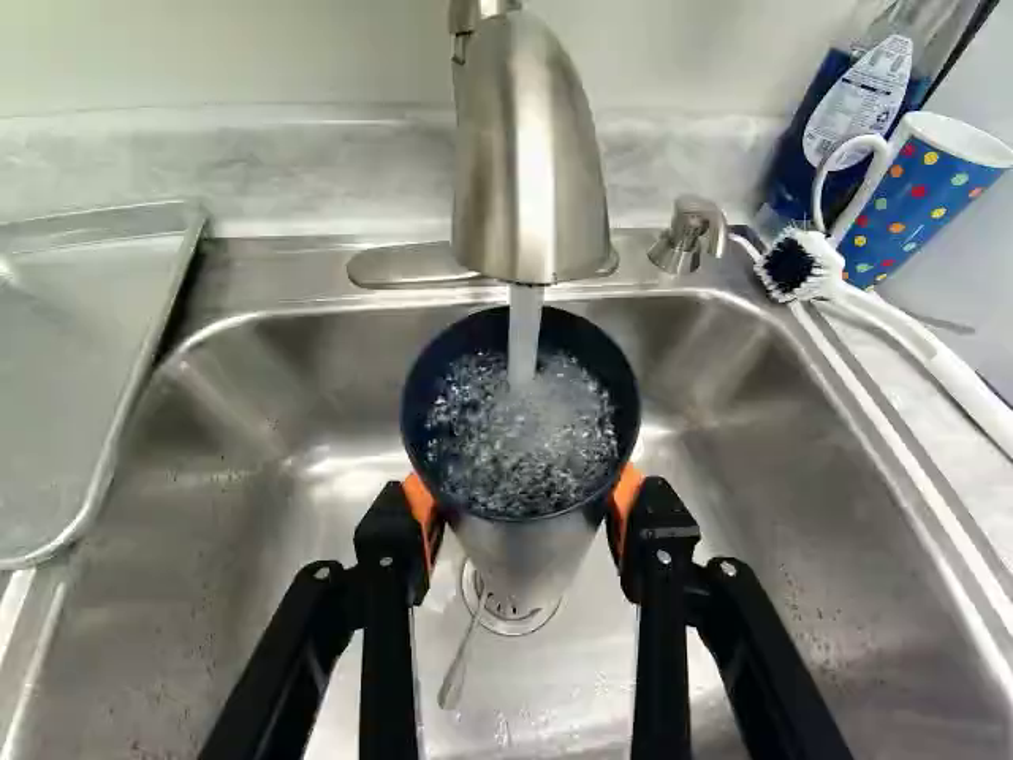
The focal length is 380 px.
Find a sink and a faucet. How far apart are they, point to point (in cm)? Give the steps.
Sink: at (238, 524), depth ~ 35.0 cm
Faucet: at (529, 159), depth ~ 10.8 cm
Gap in the image plane ~ 32.6 cm
Depth gap = 35.0 - 10.8 = 24.2 cm
Distance = sqrt(gap in the image plane**2 + depth gap**2) = sqrt(32.6**2 + 24.2**2) = 40.6 cm
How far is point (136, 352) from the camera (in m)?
0.28
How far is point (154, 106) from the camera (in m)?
0.31
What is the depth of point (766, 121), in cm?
39.0
